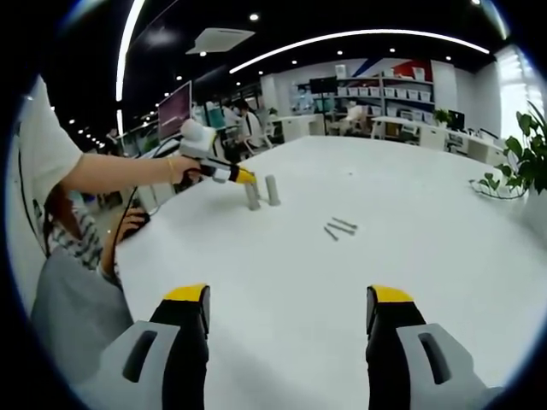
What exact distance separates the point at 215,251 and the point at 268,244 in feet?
0.301

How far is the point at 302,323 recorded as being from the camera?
0.166m

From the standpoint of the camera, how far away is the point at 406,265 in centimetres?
19.9

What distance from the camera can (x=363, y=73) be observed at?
3.721m

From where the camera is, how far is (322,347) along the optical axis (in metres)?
0.137

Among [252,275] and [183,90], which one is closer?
[252,275]

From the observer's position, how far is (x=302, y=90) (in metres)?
4.551

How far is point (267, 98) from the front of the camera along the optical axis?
208.87 inches

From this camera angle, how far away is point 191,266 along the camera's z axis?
260mm

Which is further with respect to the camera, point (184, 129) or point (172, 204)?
point (172, 204)

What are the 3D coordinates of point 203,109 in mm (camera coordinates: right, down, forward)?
(-856, -1080, 1635)

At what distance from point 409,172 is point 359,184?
0.205m

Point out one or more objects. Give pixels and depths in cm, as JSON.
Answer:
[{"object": "cotter pins", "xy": [340, 228], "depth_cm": 29.3}]

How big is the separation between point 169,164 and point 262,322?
0.320 metres

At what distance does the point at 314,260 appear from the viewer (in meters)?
0.242

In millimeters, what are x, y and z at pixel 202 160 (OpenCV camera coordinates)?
(-160, -98, 332)

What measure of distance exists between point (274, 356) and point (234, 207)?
0.326m

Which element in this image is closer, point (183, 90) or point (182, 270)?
point (182, 270)
